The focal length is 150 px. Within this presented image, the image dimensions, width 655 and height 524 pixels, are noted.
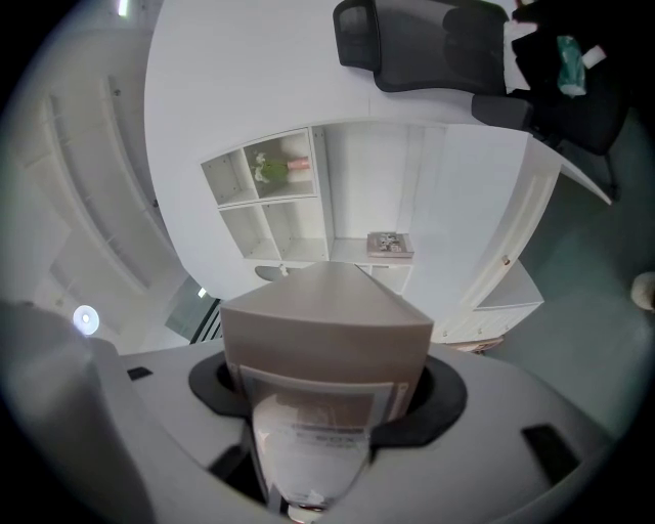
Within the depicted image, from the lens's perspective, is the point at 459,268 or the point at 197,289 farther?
the point at 197,289

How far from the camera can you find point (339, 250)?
103.0 cm

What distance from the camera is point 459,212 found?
425 mm

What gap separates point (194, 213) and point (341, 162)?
4.548 ft

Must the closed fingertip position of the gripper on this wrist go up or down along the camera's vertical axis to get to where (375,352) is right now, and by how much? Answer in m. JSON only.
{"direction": "up", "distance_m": 0.019}

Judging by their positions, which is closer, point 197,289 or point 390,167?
point 390,167

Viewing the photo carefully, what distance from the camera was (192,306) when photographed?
3.060 m

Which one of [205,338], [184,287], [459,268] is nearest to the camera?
[459,268]

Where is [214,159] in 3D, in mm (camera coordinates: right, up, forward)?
(-658, 588, 695)

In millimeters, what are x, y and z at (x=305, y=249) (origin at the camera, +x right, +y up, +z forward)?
(-148, 70, 1078)

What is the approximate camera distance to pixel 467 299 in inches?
17.19

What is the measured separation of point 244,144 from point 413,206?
95.3cm

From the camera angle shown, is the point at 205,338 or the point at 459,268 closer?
the point at 459,268

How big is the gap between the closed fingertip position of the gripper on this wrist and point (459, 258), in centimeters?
58.7

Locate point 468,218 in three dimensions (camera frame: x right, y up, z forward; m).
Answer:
(0.450, 0.129, 0.381)

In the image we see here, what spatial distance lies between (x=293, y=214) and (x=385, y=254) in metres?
0.675

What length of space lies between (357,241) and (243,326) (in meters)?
1.072

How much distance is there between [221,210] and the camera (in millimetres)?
822

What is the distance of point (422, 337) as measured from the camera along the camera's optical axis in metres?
0.049

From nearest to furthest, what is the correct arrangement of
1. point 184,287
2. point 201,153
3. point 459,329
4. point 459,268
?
point 459,268, point 459,329, point 201,153, point 184,287

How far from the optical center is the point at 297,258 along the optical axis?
1016 millimetres

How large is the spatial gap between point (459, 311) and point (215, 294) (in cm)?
331.2

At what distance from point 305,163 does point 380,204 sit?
503 mm

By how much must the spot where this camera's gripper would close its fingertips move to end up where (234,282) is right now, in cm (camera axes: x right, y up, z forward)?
(-123.6, -27.1, 180.3)

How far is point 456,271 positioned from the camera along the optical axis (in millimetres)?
462

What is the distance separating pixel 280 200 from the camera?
723 millimetres

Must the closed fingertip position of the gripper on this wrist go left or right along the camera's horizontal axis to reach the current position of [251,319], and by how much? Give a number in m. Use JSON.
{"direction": "left", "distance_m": 0.022}
